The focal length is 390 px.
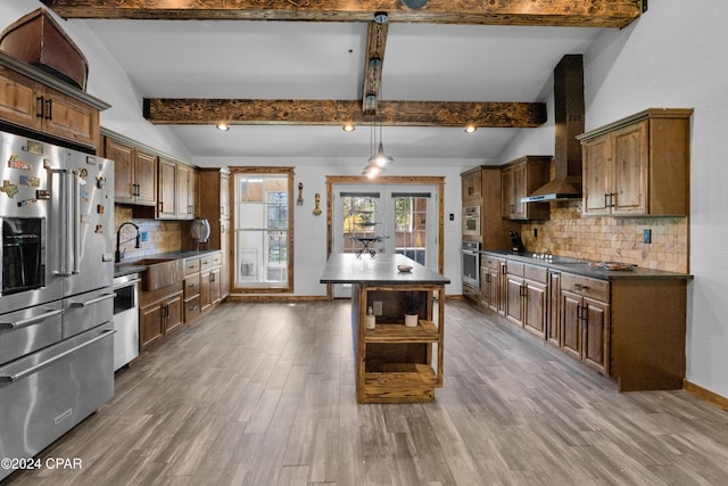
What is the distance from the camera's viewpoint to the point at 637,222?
11.9 feet

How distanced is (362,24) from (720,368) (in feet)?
13.7

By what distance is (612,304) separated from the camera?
3031mm

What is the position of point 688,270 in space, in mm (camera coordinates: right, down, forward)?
(2585, 217, 3074)

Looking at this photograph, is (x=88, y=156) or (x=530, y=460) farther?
(x=88, y=156)

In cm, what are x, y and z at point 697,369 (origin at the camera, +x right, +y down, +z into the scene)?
(257, 97, 298)

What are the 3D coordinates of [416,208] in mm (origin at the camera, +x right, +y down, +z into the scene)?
(941, -607, 6867)

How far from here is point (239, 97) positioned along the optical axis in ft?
16.4

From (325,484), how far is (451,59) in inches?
169

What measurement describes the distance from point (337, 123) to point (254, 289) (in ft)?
10.5

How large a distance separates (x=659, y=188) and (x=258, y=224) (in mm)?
5625

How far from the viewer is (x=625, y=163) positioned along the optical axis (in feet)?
10.8

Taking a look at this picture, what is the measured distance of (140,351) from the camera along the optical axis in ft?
12.0

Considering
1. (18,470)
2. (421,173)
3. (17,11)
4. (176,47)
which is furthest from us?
(421,173)

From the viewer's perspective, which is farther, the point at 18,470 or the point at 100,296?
the point at 100,296

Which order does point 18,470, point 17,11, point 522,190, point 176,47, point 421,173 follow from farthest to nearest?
point 421,173 > point 522,190 > point 176,47 > point 17,11 > point 18,470

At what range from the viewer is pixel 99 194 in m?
2.63

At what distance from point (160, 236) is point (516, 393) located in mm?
4851

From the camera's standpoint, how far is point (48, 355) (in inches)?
85.6

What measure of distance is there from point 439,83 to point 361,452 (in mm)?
4236

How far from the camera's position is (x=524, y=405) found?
278cm

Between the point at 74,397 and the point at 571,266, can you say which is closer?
the point at 74,397

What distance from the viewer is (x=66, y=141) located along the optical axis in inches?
103
